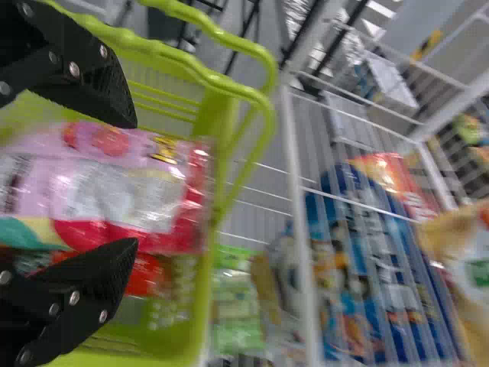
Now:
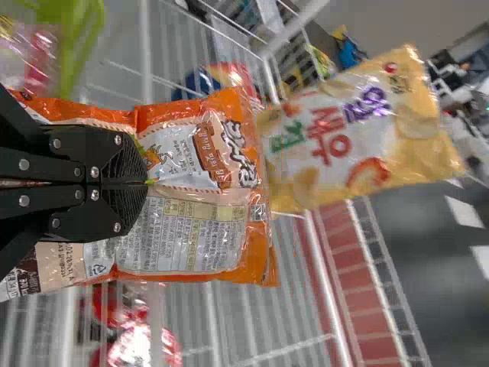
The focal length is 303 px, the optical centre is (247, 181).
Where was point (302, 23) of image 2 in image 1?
[476, 97]
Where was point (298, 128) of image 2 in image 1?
out of view
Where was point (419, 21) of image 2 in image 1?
out of view
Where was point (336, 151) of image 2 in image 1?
out of view
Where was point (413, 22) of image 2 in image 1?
out of view
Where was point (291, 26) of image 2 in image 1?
[458, 102]
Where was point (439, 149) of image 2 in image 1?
out of view
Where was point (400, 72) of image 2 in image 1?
out of view
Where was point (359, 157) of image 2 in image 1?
out of view
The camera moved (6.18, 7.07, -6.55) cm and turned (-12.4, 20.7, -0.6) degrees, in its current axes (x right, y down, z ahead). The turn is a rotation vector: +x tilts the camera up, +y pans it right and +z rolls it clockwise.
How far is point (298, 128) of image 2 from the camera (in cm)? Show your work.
In image 1: out of view, so can't triangulate
Depth ≈ 39.9 cm
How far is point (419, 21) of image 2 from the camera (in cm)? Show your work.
In image 1: out of view, so can't triangulate
Depth ≈ 193.9 cm
